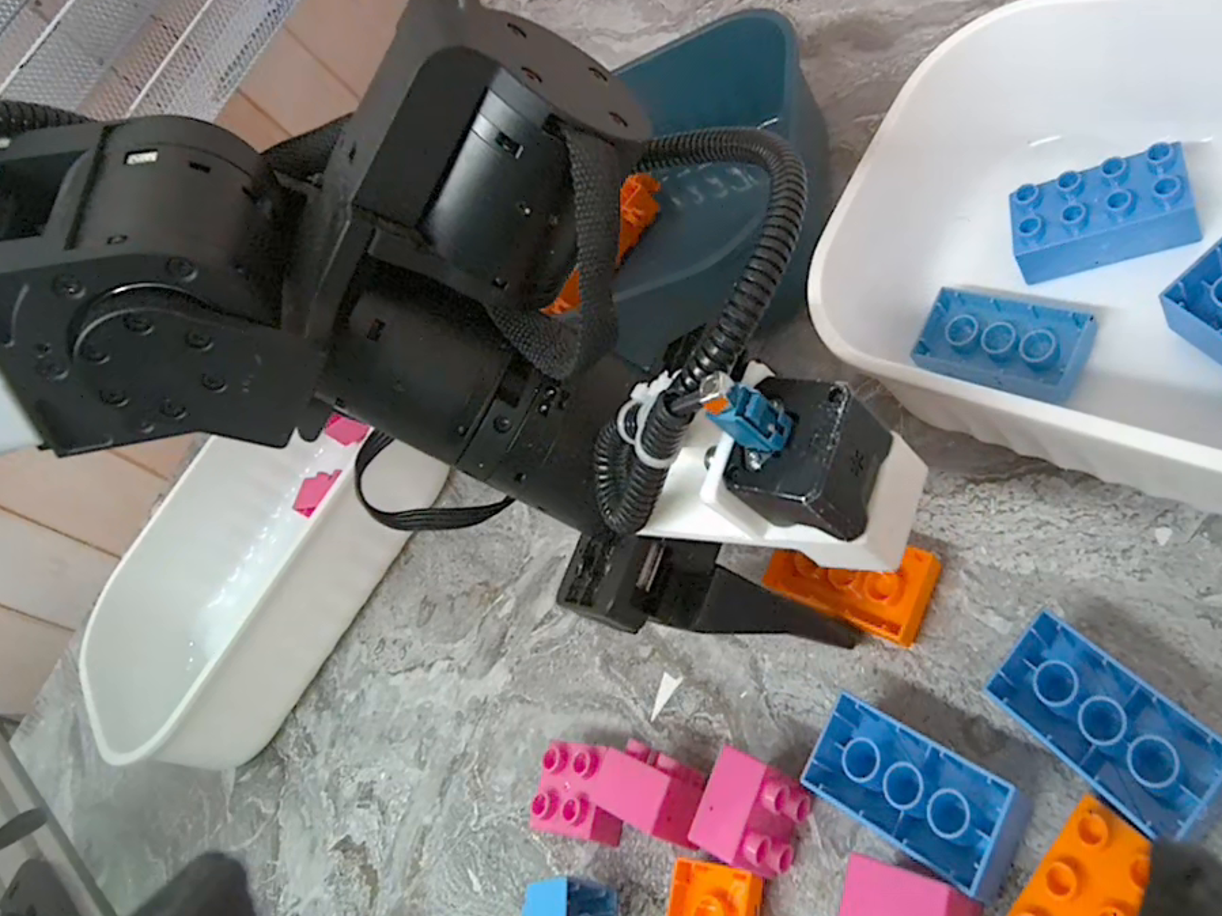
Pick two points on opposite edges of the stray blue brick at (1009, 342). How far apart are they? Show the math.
Real span ≈ 6.6 cm
Opposite edges: (926, 322), (1085, 360)
Span in pixels = √((1085 − 926)² + (360 − 322)²) = 163 px
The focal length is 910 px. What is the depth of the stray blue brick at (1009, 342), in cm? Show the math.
Distance = focal length × real span / span in pixels = 910 × 6.6 / 163 = 36.8 cm
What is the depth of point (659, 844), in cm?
34.7
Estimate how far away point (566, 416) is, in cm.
28.4
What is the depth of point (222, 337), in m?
0.226
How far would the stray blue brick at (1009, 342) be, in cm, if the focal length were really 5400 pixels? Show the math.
Distance = focal length × real span / span in pixels = 5400 × 6.6 / 163 = 218.7 cm
